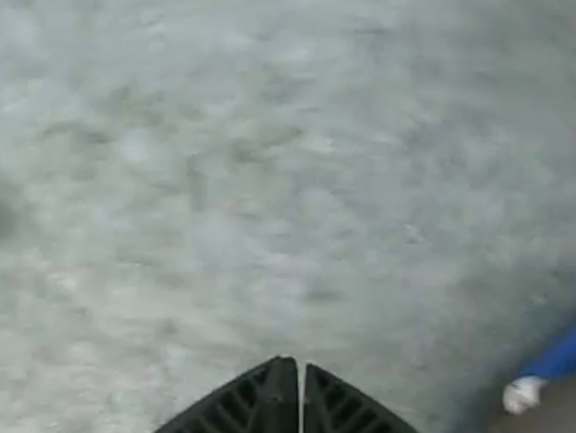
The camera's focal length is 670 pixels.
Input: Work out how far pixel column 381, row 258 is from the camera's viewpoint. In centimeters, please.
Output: 21.3 cm.
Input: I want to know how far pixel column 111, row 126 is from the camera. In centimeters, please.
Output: 21.0 cm.
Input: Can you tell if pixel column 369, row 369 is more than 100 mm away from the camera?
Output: Yes.
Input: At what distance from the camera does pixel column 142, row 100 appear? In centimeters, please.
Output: 20.8 cm.
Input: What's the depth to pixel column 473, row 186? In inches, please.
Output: 8.2 in.
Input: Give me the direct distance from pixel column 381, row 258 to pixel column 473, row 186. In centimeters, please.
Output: 3.7 cm.
